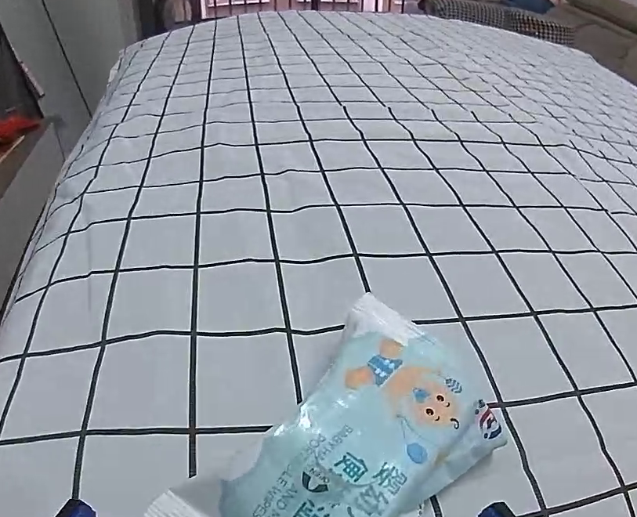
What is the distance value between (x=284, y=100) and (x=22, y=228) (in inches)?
42.93

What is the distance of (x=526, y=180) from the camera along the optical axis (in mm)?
320

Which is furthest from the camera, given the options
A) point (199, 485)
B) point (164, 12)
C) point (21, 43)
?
point (164, 12)

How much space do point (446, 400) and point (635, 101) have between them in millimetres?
734

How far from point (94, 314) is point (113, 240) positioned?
57mm

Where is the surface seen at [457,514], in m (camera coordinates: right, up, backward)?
(0.046, -0.079, -0.133)

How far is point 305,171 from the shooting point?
0.305 meters

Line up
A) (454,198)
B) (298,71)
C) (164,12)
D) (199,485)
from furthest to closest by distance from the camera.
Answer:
(164,12) > (298,71) > (454,198) > (199,485)

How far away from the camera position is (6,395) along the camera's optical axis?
0.157 meters

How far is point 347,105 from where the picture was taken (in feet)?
1.348

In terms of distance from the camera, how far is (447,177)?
1.016 feet

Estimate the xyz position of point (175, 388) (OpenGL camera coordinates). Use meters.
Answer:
(-0.052, -0.046, -0.163)

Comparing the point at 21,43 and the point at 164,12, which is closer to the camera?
the point at 21,43

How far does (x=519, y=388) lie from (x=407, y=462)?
0.274ft

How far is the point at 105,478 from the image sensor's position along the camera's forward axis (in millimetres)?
130

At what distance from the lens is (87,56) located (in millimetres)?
1793

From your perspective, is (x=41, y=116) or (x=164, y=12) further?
(x=164, y=12)

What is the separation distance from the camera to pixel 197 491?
0.121 m

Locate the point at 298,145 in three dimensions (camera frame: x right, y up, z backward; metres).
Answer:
(-0.013, 0.082, -0.338)

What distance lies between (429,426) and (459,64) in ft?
1.861

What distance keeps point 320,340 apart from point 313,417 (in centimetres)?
7.1

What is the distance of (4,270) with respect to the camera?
1.033 m
